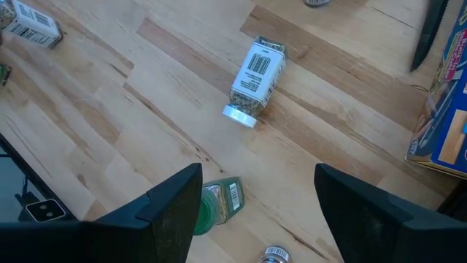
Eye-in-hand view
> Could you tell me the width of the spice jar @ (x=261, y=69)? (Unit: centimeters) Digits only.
4.7
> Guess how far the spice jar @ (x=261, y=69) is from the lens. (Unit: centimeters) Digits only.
28.3
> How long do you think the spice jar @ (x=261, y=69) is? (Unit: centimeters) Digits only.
10.7
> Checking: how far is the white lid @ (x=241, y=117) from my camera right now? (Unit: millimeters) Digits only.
286
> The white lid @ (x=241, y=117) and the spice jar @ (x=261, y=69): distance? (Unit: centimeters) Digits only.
6.2
